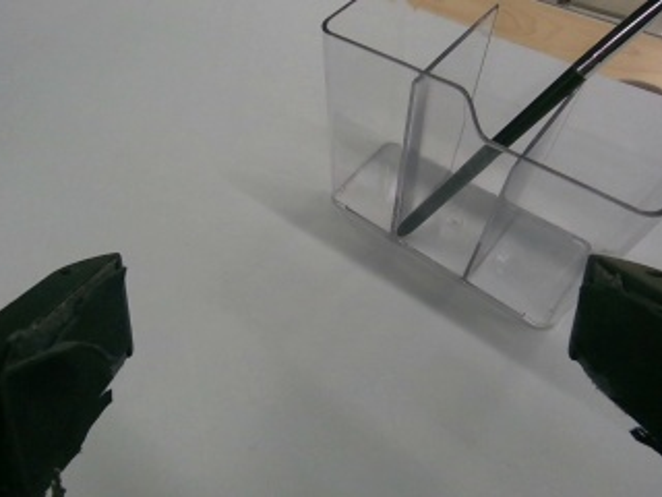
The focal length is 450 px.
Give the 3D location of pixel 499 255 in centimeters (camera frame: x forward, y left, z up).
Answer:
(19.0, -6.9, -0.3)

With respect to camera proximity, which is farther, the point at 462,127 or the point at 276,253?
the point at 276,253

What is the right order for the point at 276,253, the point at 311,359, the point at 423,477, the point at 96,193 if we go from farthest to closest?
1. the point at 96,193
2. the point at 276,253
3. the point at 311,359
4. the point at 423,477

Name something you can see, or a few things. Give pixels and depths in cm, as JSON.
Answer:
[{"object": "organiser", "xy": [512, 174], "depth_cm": 15.3}, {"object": "thin stick", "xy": [532, 114], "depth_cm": 17.5}]

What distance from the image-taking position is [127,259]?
0.23 metres

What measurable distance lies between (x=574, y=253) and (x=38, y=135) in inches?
12.49

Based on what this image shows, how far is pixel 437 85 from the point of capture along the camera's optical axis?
147 millimetres

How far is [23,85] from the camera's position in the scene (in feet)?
1.04

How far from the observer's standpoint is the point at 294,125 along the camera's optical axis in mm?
285

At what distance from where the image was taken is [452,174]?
0.562 feet

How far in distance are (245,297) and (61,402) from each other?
156 mm

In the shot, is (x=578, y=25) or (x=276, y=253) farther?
(x=578, y=25)

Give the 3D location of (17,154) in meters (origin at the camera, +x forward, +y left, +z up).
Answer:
(0.279, 0.203, 0.061)

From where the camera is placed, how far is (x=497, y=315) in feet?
0.69

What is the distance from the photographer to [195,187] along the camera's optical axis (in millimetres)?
259

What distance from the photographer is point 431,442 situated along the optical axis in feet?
0.60

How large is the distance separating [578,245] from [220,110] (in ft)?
0.75

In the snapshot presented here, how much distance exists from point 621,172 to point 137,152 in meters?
0.28
